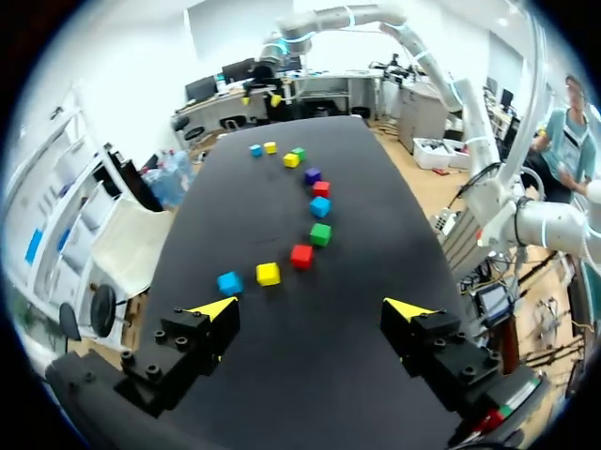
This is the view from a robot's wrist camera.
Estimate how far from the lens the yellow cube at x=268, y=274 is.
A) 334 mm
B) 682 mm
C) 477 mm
A
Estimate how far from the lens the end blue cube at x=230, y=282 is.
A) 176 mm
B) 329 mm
B
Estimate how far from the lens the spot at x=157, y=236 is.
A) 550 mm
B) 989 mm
B
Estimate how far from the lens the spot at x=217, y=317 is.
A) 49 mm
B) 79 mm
B
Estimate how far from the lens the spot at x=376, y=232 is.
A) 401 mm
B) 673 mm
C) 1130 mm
A
